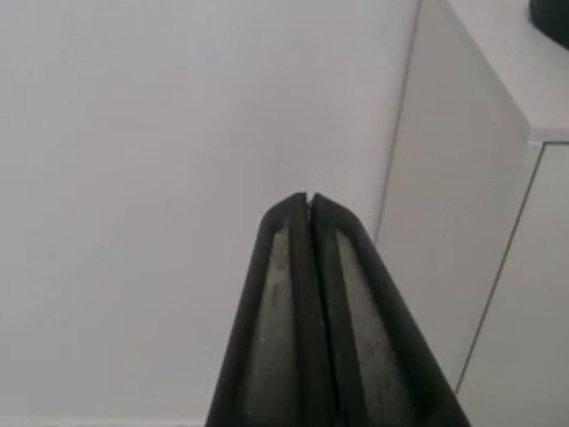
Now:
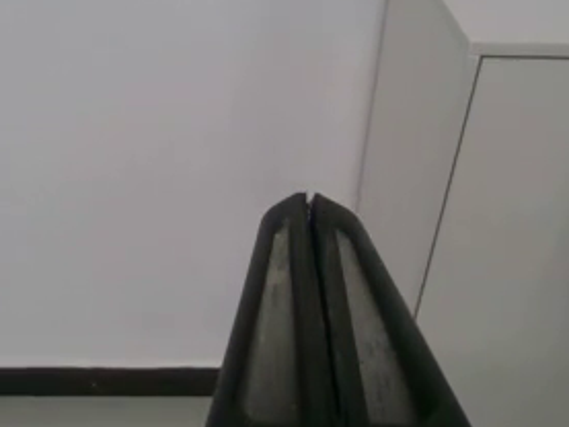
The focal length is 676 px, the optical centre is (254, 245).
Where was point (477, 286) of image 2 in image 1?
[522, 389]
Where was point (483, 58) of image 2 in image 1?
[547, 144]
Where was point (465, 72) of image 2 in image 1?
[523, 157]
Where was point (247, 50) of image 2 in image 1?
[250, 97]
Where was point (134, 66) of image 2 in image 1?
[122, 115]
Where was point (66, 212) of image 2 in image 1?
[48, 270]
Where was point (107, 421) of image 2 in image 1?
out of view
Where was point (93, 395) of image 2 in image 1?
out of view
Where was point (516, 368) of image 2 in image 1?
out of view
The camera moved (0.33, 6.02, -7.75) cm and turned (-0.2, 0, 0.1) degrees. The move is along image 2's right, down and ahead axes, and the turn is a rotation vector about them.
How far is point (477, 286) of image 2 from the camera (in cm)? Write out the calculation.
Match in image 1: (522, 389)
Lens distortion: small
Corrected for the turn = (522, 389) rotated by (0.2, 0, -0.1) degrees = (522, 386)
Disparity in y = 386 - 286 = 100 px
Pixels from centre = 386 - 245 = 141 px
Depth = (focal length * move down - pixels from centre * move ahead) / disparity = (676 * 6.02 - 141 * (-7.75)) / 100 = (4069.52 - (-1092.75)) / 100 = 5162.27 / 100 = 51.6 cm
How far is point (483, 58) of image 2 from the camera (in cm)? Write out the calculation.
Match in image 1: (547, 144)
Lens distortion: small
Corrected for the turn = (547, 144) rotated by (0.2, 0, -0.1) degrees = (547, 141)
Disparity in y = 141 - 58 = 83 px
Pixels from centre = 141 - 245 = -104 px
Depth = (focal length * move down - pixels from centre * move ahead) / disparity = (676 * 6.02 - (-104) * (-7.75)) / 83 = (4069.52 - 806) / 83 = 3263.52 / 83 = 39.3 cm
